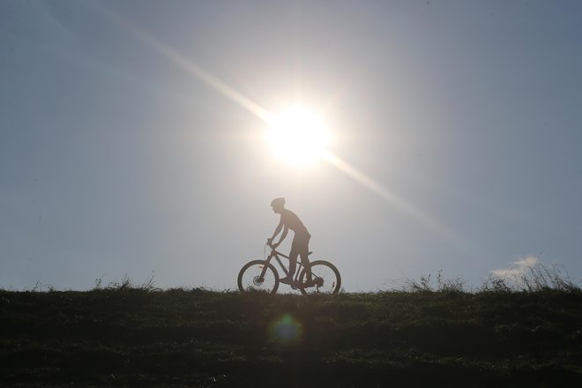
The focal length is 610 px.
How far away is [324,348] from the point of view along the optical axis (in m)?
12.6

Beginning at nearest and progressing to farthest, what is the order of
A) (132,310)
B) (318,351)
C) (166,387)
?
(166,387) < (318,351) < (132,310)

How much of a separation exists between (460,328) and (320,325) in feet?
10.3

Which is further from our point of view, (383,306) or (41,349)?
(383,306)

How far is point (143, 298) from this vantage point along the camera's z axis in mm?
15734

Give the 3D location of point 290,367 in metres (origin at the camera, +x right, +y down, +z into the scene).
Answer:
(-0.01, 3.28, 11.48)

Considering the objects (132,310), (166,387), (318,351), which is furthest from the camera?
(132,310)

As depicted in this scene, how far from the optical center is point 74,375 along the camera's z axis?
11000mm

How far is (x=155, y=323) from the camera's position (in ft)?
45.1

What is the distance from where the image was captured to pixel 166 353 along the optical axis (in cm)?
1198

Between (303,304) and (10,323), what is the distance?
6.73 metres

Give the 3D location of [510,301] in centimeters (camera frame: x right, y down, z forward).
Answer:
(561, 274, 1550)

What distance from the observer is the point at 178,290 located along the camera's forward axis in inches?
662

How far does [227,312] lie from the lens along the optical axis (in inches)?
575

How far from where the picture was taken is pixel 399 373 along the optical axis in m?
11.2

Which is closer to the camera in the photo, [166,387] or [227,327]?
[166,387]

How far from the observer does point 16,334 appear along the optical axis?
12867 millimetres

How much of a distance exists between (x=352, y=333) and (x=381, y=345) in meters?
0.80

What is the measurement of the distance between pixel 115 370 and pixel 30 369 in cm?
153

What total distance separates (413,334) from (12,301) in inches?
381

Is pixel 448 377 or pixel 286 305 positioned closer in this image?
pixel 448 377

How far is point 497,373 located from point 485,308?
13.0 ft

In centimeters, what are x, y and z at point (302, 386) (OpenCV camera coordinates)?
(21, 340, 1070)
